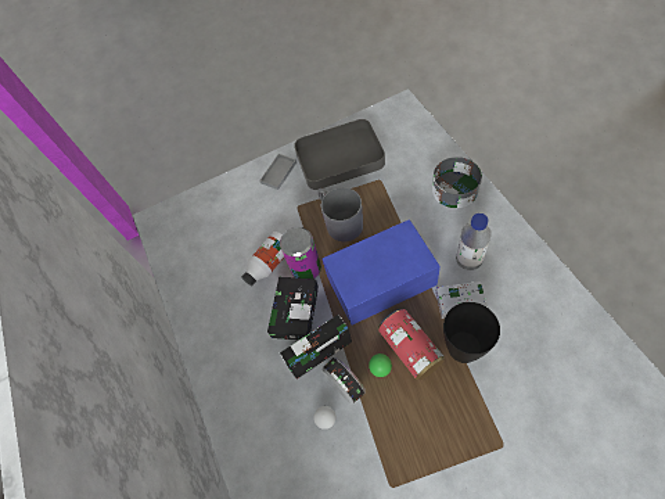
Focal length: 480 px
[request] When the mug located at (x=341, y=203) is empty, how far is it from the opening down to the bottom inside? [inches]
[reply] 3.3
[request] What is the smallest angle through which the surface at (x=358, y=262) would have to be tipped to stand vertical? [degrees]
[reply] 90
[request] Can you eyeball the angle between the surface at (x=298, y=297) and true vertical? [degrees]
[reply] 90
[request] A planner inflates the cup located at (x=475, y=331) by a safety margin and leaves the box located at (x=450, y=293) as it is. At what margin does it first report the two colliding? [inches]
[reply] 1.1
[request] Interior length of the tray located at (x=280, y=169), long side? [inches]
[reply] 3.4
